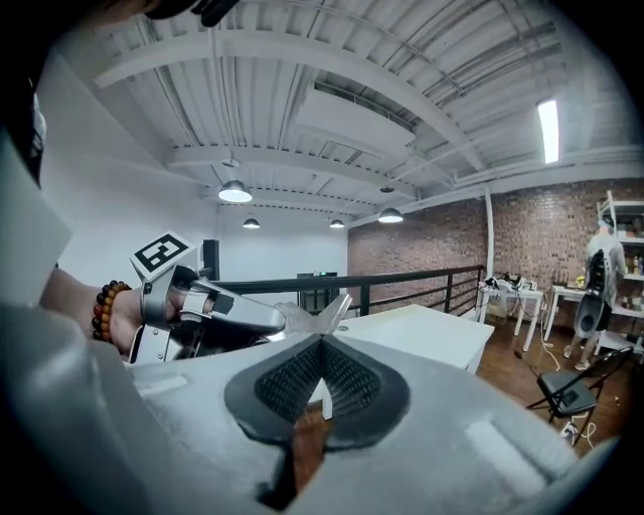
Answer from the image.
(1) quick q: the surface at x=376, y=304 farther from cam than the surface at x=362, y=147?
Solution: no
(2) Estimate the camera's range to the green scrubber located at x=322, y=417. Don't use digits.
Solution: green scrubber not found
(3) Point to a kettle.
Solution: not in the image
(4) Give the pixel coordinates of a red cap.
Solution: not found
